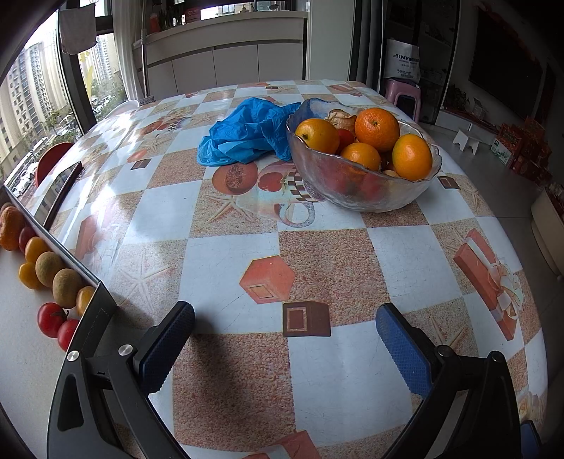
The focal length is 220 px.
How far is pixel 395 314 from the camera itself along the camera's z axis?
0.090 m

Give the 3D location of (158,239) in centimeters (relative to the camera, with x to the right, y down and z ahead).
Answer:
(-9.5, -0.1, 14.4)

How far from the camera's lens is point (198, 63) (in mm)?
978

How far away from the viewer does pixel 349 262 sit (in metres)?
0.134

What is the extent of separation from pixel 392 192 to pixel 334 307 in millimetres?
79

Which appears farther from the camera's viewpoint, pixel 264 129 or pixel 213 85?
pixel 213 85

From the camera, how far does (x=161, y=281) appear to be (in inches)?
4.88

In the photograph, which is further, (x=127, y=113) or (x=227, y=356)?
(x=127, y=113)

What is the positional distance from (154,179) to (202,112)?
184 mm

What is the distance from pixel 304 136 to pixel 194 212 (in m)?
0.101

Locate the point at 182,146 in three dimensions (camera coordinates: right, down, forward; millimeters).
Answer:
(-124, -115, 226)

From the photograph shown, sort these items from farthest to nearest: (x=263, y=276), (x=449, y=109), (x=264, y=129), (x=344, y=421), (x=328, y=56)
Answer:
1. (x=449, y=109)
2. (x=328, y=56)
3. (x=264, y=129)
4. (x=263, y=276)
5. (x=344, y=421)

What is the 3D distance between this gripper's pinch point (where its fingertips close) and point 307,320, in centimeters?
2.4

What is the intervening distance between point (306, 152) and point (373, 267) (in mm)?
85

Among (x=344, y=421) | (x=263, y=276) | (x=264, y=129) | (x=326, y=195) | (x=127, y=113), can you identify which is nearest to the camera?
(x=344, y=421)

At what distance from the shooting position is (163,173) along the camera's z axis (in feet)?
0.633

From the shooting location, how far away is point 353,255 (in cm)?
13.7

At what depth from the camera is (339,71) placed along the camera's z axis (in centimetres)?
102.6

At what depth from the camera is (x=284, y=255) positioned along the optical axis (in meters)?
0.137

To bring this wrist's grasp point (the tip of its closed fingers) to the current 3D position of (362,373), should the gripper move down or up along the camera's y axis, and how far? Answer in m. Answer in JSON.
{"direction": "down", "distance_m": 0.034}

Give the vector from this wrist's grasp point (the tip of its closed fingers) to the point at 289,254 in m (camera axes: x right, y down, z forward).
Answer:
(0.003, -0.026, 0.007)

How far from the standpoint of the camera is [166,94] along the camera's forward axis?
1085 millimetres

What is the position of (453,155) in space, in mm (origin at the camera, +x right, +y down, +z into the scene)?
(1450, -729, 1333)

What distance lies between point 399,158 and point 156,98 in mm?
1629

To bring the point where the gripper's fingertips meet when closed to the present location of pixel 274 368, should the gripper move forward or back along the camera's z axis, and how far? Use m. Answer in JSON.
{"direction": "back", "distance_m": 0.034}

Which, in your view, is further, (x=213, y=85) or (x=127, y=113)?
(x=213, y=85)
